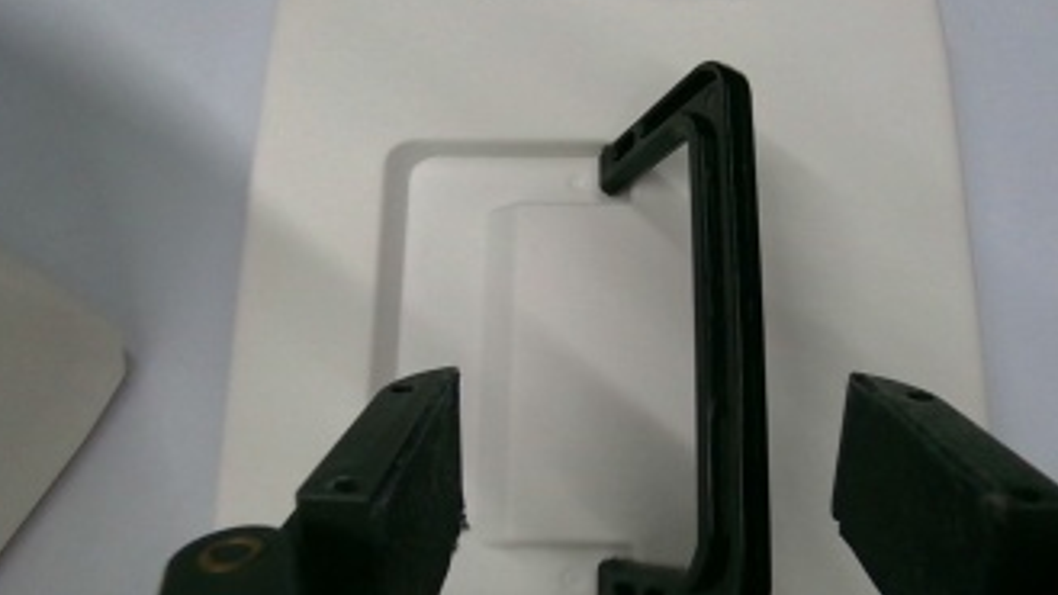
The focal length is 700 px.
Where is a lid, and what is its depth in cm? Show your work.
Pixel: (866, 223)
Edge pixels: (236, 366), (979, 366)
Apparent span = 979 - 236 = 743 px
Real span ≈ 17.5 cm
Distance from the camera = focal length · real span / apparent span = 700 · 17.5 / 743 = 16.5 cm
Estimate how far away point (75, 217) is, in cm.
19.2
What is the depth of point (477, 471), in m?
0.163
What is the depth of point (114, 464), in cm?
18.0
